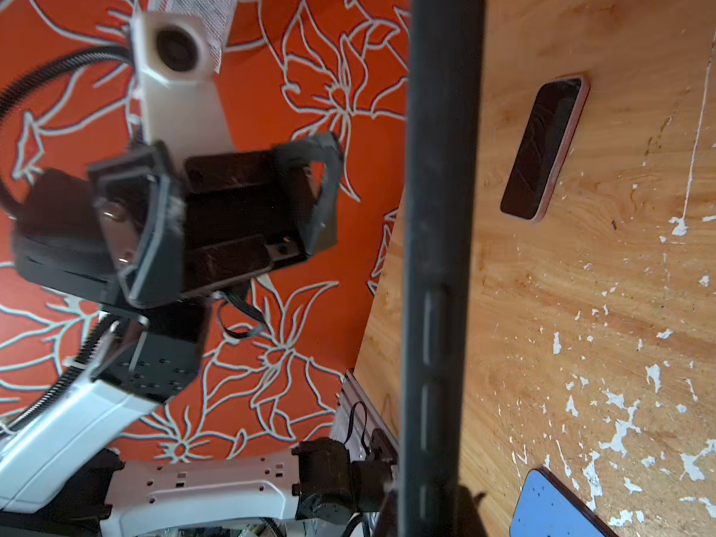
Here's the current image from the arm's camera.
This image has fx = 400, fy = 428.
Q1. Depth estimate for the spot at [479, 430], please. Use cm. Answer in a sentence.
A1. The spot at [479, 430] is at a depth of 43 cm.

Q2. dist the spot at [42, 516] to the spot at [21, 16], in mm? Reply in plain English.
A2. Straight-line distance, the spot at [42, 516] to the spot at [21, 16]: 614 mm.

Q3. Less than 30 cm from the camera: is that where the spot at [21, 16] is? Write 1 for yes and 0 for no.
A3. 0

